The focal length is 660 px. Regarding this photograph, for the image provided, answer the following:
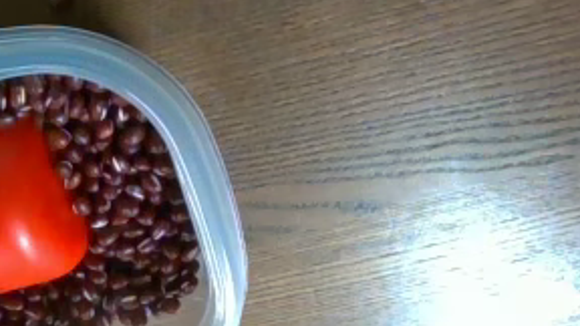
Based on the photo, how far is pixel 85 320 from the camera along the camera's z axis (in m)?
0.21

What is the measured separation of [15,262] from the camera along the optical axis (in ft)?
0.59

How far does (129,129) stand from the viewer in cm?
18.4

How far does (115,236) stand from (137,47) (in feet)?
0.22

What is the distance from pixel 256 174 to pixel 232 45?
0.165ft

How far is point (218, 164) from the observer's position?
0.17m

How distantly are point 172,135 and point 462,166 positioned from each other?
0.445 feet

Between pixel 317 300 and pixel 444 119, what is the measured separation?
0.09 meters

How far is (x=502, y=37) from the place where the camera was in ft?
0.79

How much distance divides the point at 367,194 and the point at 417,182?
0.065 feet

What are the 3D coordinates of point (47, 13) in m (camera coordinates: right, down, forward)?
(-0.083, -0.052, 0.216)

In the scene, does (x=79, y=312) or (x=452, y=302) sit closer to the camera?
(x=79, y=312)

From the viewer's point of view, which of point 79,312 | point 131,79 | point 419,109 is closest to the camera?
point 131,79

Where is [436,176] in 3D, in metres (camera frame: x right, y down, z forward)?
(0.055, 0.005, 0.258)

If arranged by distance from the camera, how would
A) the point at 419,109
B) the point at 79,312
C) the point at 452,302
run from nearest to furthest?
the point at 79,312 → the point at 419,109 → the point at 452,302

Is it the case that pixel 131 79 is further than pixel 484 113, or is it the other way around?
pixel 484 113

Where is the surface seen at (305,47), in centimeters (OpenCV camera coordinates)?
(0.5, -4.1, 23.3)

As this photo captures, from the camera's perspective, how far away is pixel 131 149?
0.611ft

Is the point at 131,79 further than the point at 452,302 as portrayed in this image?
No

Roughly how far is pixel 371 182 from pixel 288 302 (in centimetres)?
6.2

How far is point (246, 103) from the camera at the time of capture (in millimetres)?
238

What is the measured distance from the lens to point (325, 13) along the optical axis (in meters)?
0.23

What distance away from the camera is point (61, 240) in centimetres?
18.7
